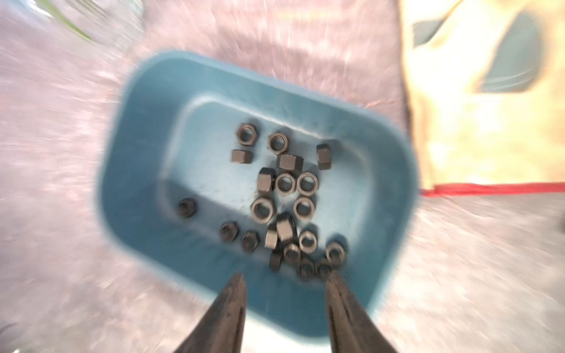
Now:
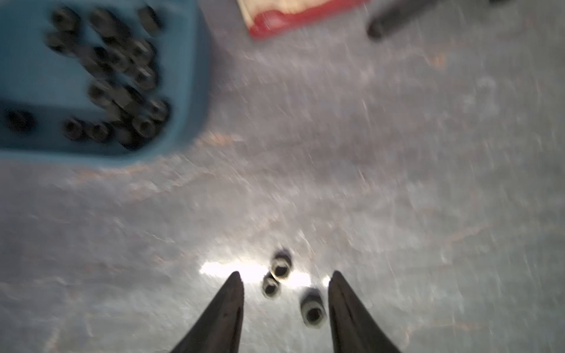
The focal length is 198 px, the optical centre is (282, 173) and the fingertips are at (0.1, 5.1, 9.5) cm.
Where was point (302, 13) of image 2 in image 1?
[494, 187]
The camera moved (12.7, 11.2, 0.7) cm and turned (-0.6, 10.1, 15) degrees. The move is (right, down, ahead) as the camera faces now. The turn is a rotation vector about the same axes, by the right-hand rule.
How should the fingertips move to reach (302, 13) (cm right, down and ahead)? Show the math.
In image 1: (494, 187)
Lens distortion: small, but non-square pixels can throw off triangulation
Depth by eye ≈ 19.2 cm
Right of the camera ≈ 2.0 cm
Down from the camera ≈ -14.5 cm
Offset = (right, down, depth) - fingertips = (2.0, -14.5, 19.2) - (0.1, 5.1, 9.5) = (1.9, -19.6, 9.7) cm
If I closed now, would that point be between the fingertips? no
